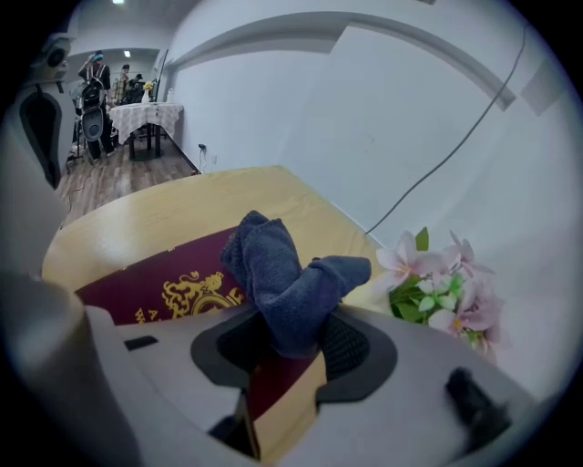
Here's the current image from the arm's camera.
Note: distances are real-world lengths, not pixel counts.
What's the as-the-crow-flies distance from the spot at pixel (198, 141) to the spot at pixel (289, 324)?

71.1 in

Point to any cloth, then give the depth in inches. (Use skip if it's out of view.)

(283, 277), 3.6 in

